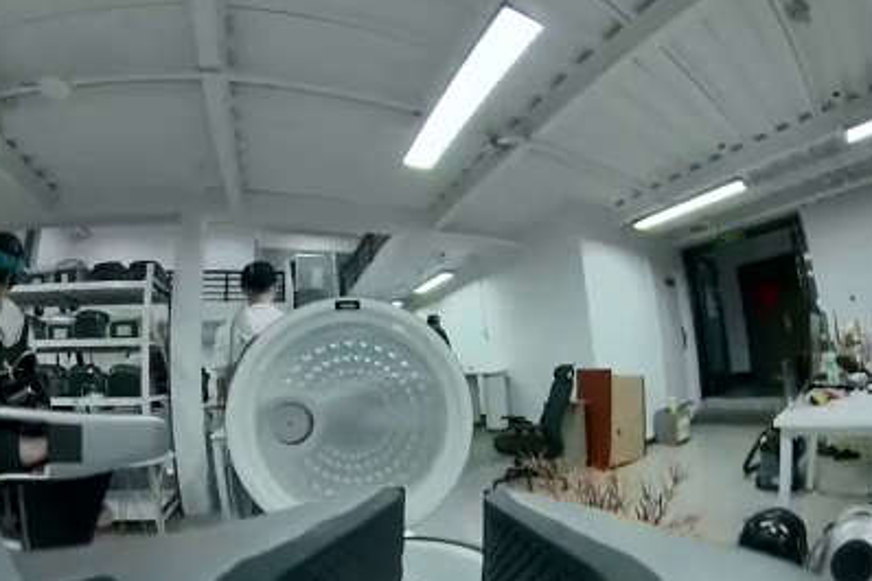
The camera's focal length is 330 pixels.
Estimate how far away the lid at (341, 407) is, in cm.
36.1
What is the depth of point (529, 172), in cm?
281.4
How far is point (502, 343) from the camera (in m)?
4.249
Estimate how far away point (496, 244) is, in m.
3.901
